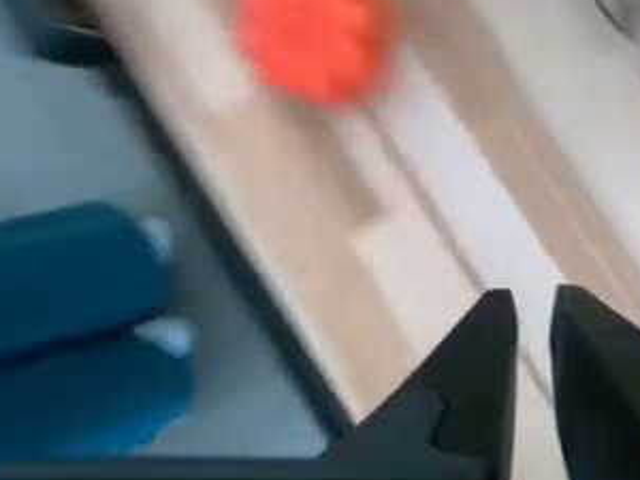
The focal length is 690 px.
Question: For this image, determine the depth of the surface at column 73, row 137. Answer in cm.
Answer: Looks like 138.5 cm.

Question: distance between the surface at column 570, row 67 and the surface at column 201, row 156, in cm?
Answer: The distance is about 21.5 cm.

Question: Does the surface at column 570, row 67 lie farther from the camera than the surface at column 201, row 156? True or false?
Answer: False

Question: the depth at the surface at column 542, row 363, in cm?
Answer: 35.7 cm from the camera.

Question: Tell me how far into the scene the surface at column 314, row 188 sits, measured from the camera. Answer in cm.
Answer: It's 39.6 cm away.

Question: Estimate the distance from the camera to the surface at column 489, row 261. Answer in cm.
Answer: Roughly 36.3 cm.

